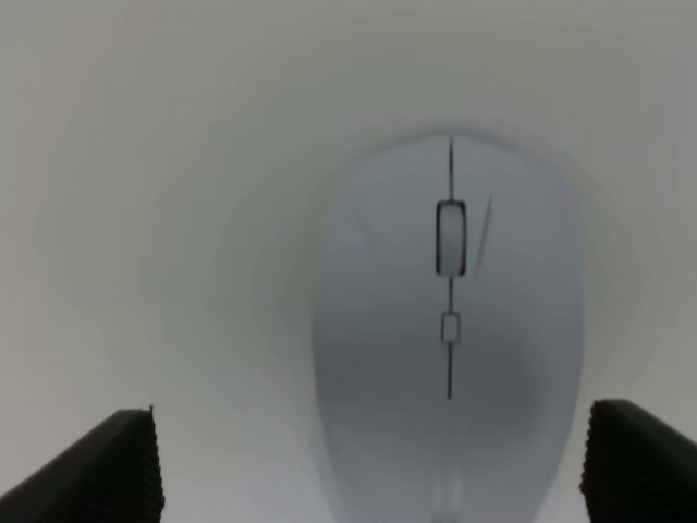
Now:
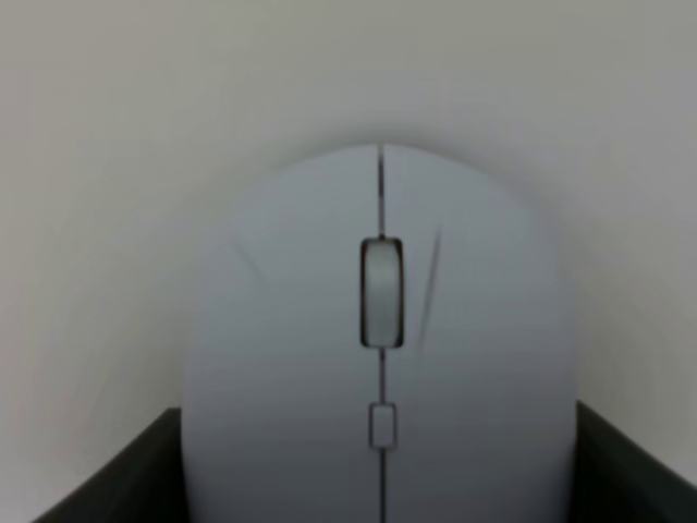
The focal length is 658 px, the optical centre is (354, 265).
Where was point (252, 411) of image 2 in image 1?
[347, 306]
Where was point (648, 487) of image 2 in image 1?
on the gripper
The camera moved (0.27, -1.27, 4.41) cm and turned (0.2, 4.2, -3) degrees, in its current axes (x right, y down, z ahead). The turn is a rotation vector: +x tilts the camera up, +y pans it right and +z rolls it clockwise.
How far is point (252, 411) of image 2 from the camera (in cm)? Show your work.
Match in image 1: (347, 306)
Lens distortion: small
Without the rotation = (347, 306) rotated by (-0.2, -4.2, 3) degrees = (296, 307)
Shift in y = 307 - 411 = -104 px
Pixels from centre = 307 - 265 = 42 px
Depth = (focal length * move down - pixels from centre * move ahead) / shift = (658 * (-1.27) - 42 * 4.41) / (-104) = (-835.66 - 185.22) / (-104) = -1020.88 / (-104) = 9.8 cm
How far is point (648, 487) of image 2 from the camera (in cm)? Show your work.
Match in image 1: it moves with the camera, so can't triangulate
Estimated depth ≈ 9.3 cm
